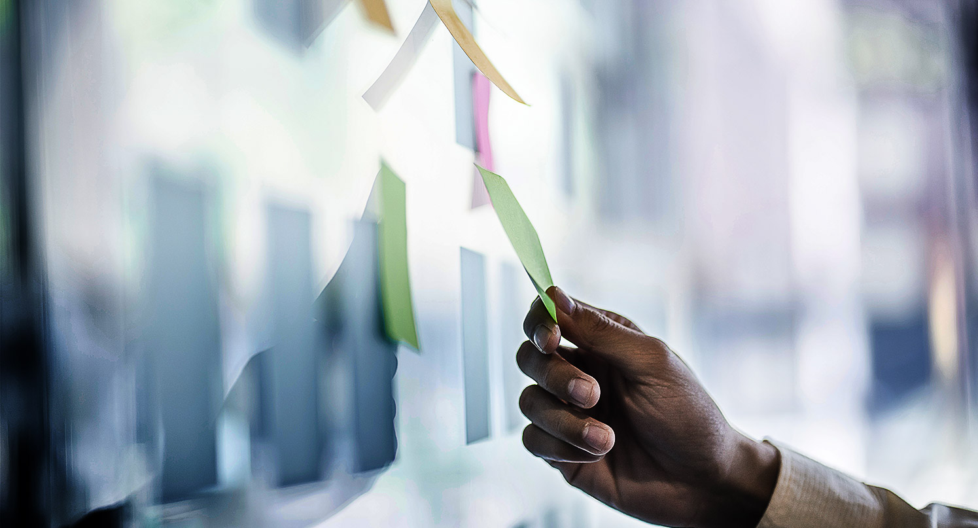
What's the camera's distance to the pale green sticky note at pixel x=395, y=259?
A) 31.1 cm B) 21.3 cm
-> A)
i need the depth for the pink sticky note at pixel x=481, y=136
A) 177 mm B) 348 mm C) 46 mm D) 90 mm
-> B)
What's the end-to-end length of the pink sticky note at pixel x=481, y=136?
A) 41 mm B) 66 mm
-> B)
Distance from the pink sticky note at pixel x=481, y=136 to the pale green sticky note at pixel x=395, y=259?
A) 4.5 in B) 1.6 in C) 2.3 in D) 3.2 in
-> D)
